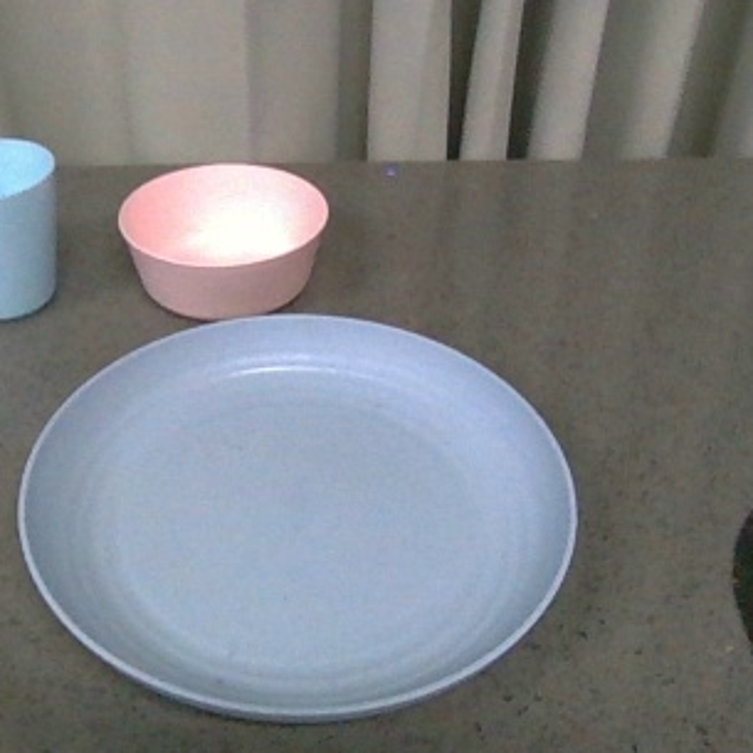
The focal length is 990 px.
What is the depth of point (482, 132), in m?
0.712
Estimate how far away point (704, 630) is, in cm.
37.1
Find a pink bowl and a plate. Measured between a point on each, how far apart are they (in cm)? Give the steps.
Pink bowl: at (223, 235), depth ≈ 61.1 cm
Plate: at (295, 519), depth ≈ 41.7 cm
Gap in the image plane ≈ 14.2 cm
Depth gap = 61.1 − 41.7 = 19.4 cm
Distance = √(gap in the image plane² + depth gap²) = √(14.2² + 19.4²) = 24.0 cm
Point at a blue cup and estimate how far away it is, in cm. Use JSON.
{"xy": [3, 240], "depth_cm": 52.2}
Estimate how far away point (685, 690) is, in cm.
35.0
